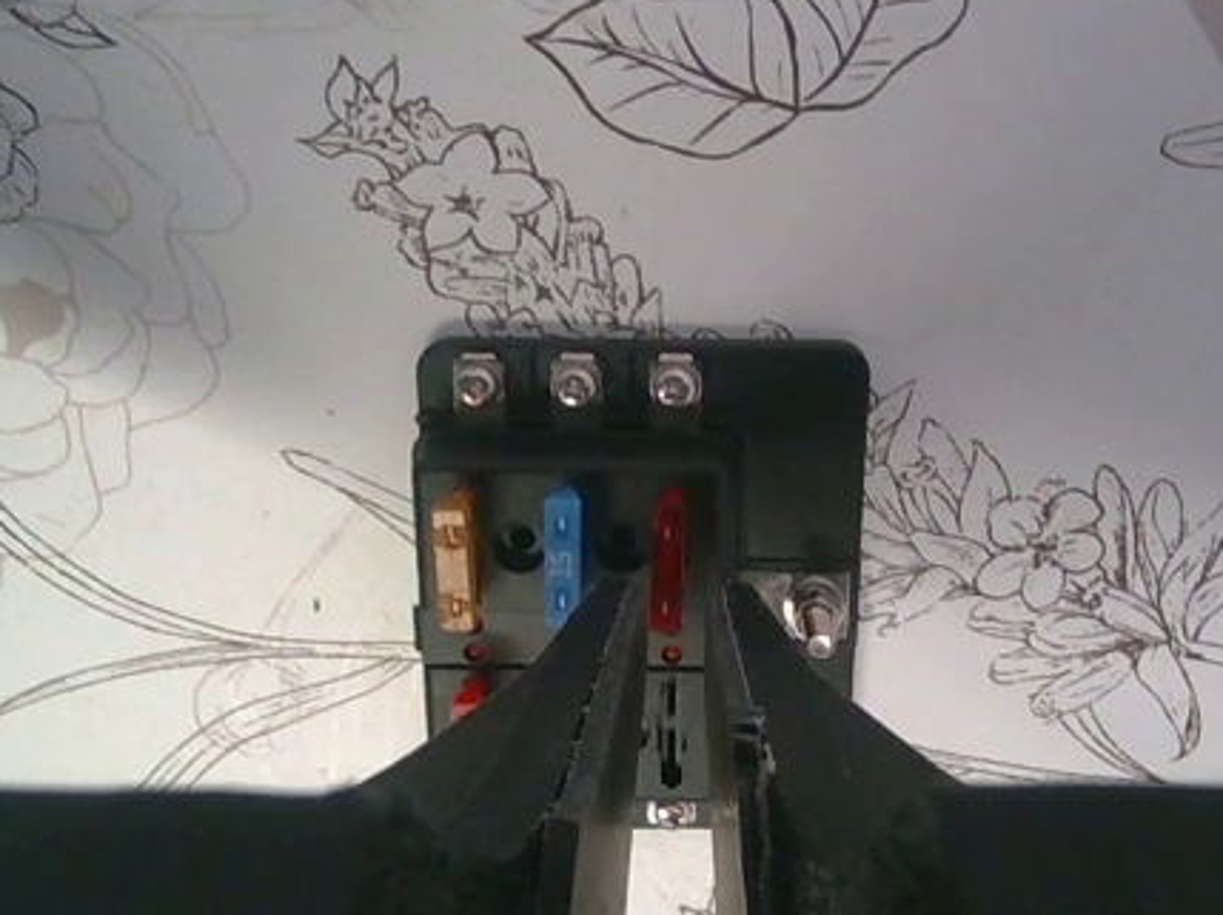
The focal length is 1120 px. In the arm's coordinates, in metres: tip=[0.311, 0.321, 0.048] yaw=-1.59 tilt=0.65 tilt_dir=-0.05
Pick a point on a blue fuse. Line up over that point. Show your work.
Blue fuse: pixel (563, 514)
Spot straight below the gripper: (651, 554)
Offset right in the picture ≈ -0.013 m
Offset up in the picture ≈ 0.006 m
Picture right, in the arm's axes = (cos(yaw), sin(yaw)) = (cos(-1.59), sin(-1.59)) = (-0.019, -1.000)
Picture up, in the arm's axes = (-sin(yaw), cos(yaw)) = (1.000, -0.019)
Move = offset right × picture right + offset up × picture up = -0.013 × (-0.019, -1.000) + 0.006 × (1.000, -0.019) = (0.006, 0.013) m
Target = tip + move = (0.311, 0.321) + (0.006, 0.013) = (0.317, 0.334) m
Length of the move = √(0.006² + 0.013²) = 0.014 m
Lined up to begin with (within 0.02 m)? 0.014 < 0.02, so yes
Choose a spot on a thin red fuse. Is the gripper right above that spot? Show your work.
Thin red fuse: pixel (671, 508)
Spot straight below the gripper: (651, 554)
Offset right in the picture ≈ 0.003 m
Offset up in the picture ≈ 0.006 m
Picture right, in the arm's axes = (cos(yaw), sin(yaw)) = (cos(-1.59), sin(-1.59)) = (-0.019, -1.000)
Picture up, in the arm's axes = (-sin(yaw), cos(yaw)) = (1.000, -0.019)
Move = offset right × picture right + offset up × picture up = 0.003 × (-0.019, -1.000) + 0.006 × (1.000, -0.019) = (0.006, -0.003) m
Target = tip + move = (0.311, 0.321) + (0.006, -0.003) = (0.317, 0.318) m
Length of the move = √(0.006² + (-0.003)²) = 0.007 m
Lined up (within 0.02 m)? 0.007 < 0.02, so yes
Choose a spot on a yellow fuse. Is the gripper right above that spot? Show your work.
Yellow fuse: pixel (457, 514)
Spot straight below the gripper: (651, 554)
Offset right in the picture ≈ -0.030 m
Offset up in the picture ≈ 0.005 m
Picture right, in the arm's axes = (cos(yaw), sin(yaw)) = (cos(-1.59), sin(-1.59)) = (-0.019, -1.000)
Picture up, in the arm's axes = (-sin(yaw), cos(yaw)) = (1.000, -0.019)
Move = offset right × picture right + offset up × picture up = -0.030 × (-0.019, -1.000) + 0.005 × (1.000, -0.019) = (0.006, 0.030) m
Target = tip + move = (0.311, 0.321) + (0.006, 0.030) = (0.317, 0.351) m
Length of the move = √(0.006² + 0.030²) = 0.031 m
Lined up (within 0.02 m)? 0.031 ≥ 0.02, so no
